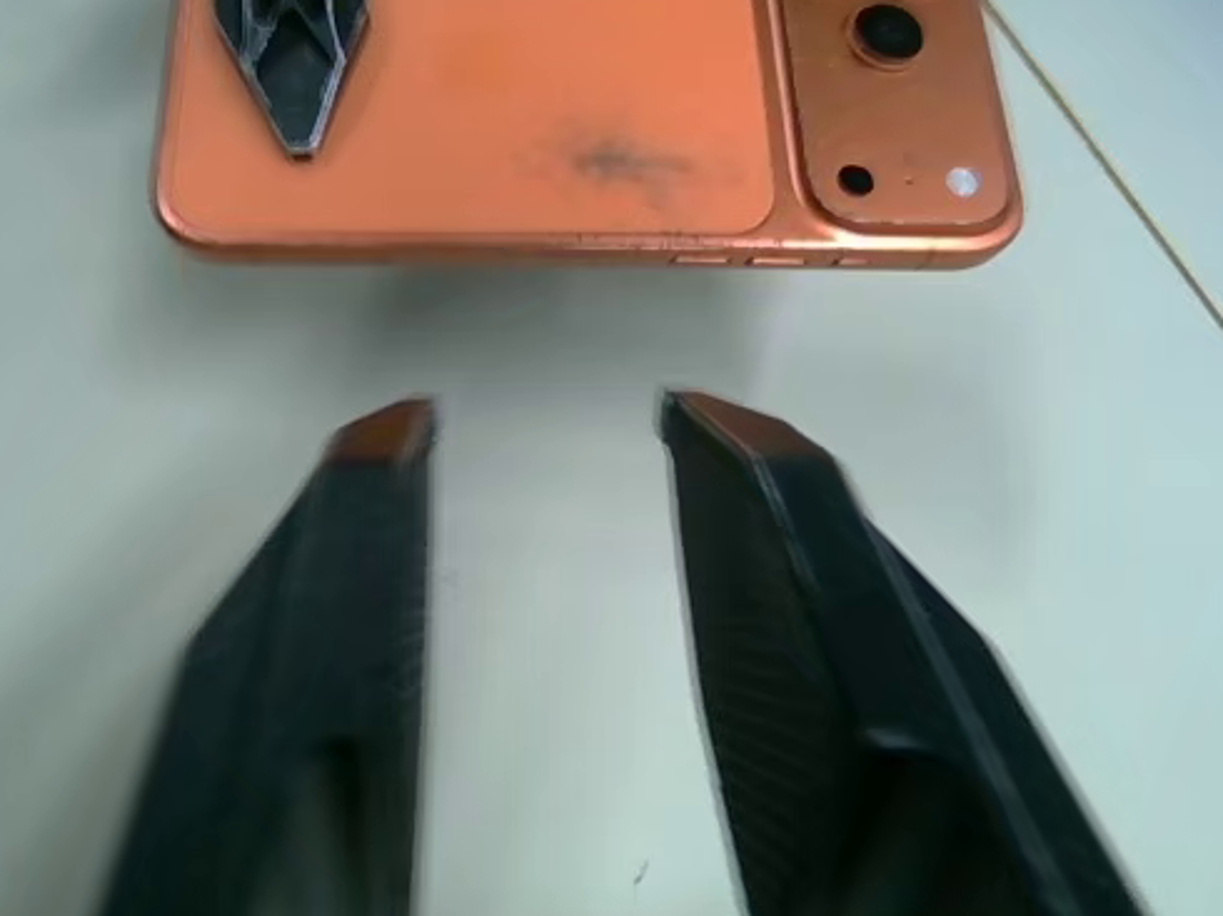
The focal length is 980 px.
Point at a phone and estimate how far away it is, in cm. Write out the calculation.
Location: (695, 93)
Endpoints: (167, 83), (998, 96)
Apparent span = √((998 − 167)² + (96 − 83)²) = 831 px
Real span ≈ 13.9 cm
Depth = focal length × real span / apparent span = 980 × 13.9 / 831 = 16.4 cm
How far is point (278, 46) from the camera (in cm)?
15.4
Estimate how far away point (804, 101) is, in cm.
16.3
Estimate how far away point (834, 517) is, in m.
0.070
